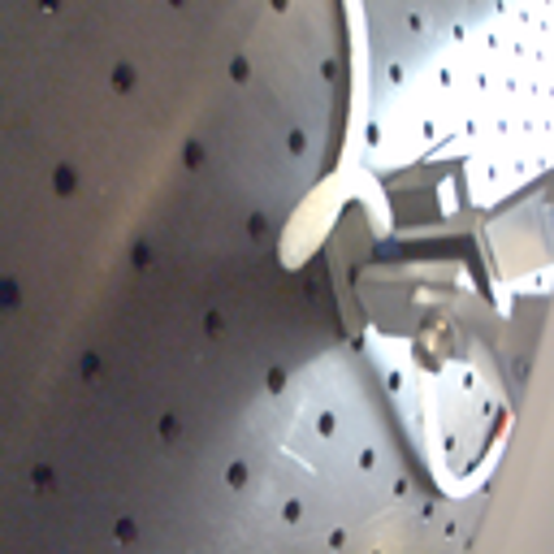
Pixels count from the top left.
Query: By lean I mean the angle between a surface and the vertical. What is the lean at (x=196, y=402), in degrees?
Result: 90
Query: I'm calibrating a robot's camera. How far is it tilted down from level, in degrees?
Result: 55
